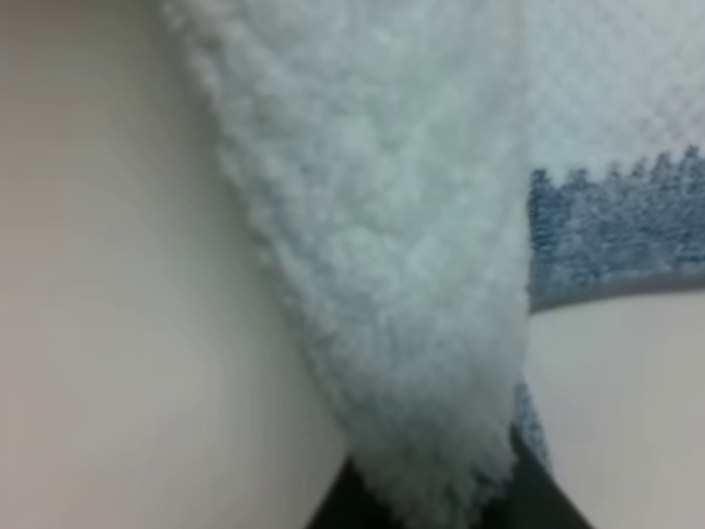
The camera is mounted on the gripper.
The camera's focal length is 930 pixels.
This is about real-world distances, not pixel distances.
<question>Distance from the point at (230, 505) to the point at (690, 520)?</question>
<answer>approximately 5.5 inches</answer>
<question>What's farther from the viewpoint: the point at (610, 421) or the point at (34, 142)?</question>
<answer>the point at (610, 421)</answer>
<question>How far away does the point at (569, 384) sit from the point where this was shot?</question>
<answer>approximately 10.5 inches</answer>
